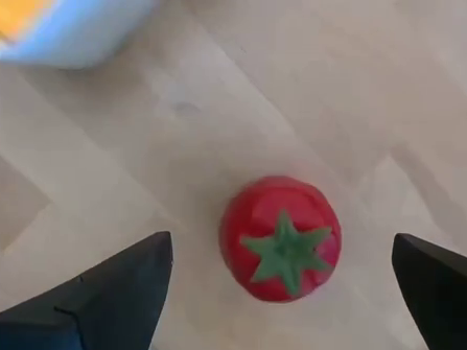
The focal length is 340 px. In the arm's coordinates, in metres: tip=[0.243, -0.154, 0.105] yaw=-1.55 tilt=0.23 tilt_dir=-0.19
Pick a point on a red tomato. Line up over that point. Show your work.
Red tomato: pixel (280, 239)
Spot straight below the gripper: (268, 210)
Error right in the image ~ 0.006 m
Error up in the image ~ -0.013 m
Image right, in the arm's axes = (cos(yaw), sin(yaw)) = (cos(-1.55), sin(-1.55)) = (0.021, -1.000)
Image up, in the arm's axes = (-sin(yaw), cos(yaw)) = (1.000, 0.021)
Move = error right * image right + error up * image up = 0.006 * (0.021, -1.000) + (-0.013) * (1.000, 0.021) = (-0.013, -0.006) m
Target = tip + move = (0.243, -0.154) + (-0.013, -0.006) = (0.230, -0.160) m
Length of the move = sqrt((-0.013)**2 + (-0.006)**2) = 0.014 m
Lined up already (within 0.02 m)? 0.014 < 0.02, so yes
